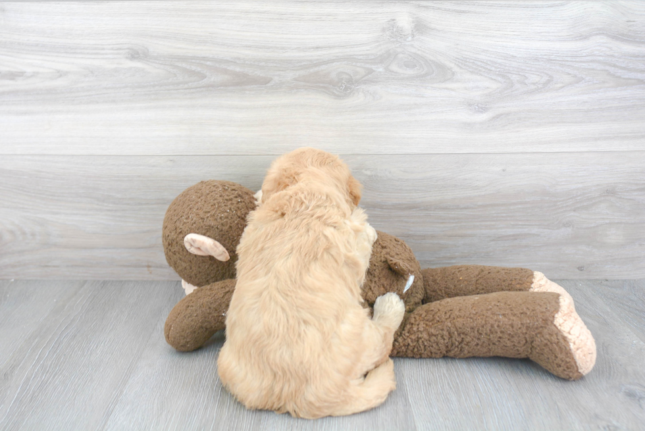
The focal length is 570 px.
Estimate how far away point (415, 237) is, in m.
0.740
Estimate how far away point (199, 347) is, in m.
0.623
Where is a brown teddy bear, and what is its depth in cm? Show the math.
Position in the image: (393, 266)
Endpoints: (166, 247), (593, 342)
Span in pixels = √((593 − 166)² + (342 − 247)²) = 437 px
Actual span ≈ 46.0 cm
Depth = focal length × actual span ÷ span in pixels = 570 × 46.0 ÷ 437 = 60.0 cm
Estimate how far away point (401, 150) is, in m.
0.699
